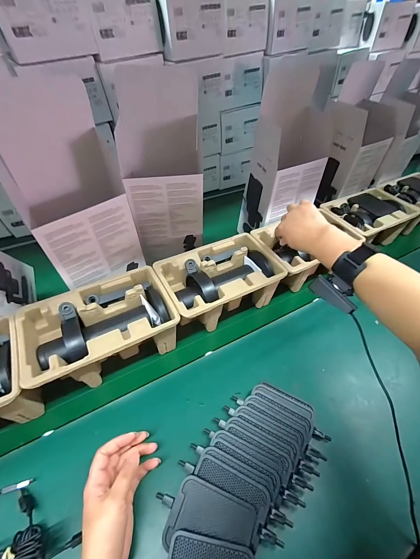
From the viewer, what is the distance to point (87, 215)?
391 millimetres

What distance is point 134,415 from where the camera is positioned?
0.392 m

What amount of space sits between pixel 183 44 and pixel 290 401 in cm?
76.8

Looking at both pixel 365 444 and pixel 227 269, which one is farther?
pixel 227 269

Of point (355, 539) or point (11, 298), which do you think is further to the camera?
point (11, 298)

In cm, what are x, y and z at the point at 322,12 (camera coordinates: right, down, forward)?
(32.3, -76.4, 72.8)

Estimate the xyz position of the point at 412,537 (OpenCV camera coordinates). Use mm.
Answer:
(252, 322, 295)

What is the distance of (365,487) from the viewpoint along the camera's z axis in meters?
0.343

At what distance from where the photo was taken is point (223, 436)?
34.9 centimetres

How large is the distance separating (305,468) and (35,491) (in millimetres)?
363

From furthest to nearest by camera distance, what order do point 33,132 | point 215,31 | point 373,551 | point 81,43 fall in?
point 215,31 > point 81,43 > point 33,132 > point 373,551

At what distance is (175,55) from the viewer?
0.581 metres

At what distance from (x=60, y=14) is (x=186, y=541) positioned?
2.753 ft

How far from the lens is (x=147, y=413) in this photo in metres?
0.393

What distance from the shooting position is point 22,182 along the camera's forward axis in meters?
0.406

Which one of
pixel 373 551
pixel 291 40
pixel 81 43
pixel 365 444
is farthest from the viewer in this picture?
pixel 291 40

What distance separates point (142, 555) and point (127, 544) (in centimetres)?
4.0

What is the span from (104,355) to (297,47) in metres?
0.951

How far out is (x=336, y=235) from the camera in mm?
358

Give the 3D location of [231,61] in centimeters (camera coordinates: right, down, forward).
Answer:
(5.8, -57.0, 66.7)

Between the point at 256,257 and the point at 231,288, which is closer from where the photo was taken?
the point at 231,288

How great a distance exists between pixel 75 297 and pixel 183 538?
370 mm

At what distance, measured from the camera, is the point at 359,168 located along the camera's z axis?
67.7 centimetres
